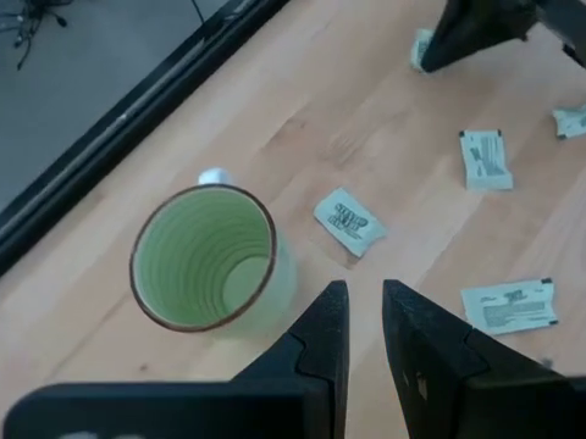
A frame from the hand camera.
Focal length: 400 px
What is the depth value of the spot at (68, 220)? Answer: 39.2 centimetres.
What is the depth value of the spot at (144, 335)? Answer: 32.5 centimetres.
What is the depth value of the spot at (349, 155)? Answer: 34.9 centimetres.
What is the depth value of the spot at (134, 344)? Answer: 32.4 centimetres.
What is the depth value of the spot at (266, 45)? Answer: 42.8 centimetres.
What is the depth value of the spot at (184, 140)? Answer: 39.9 centimetres.
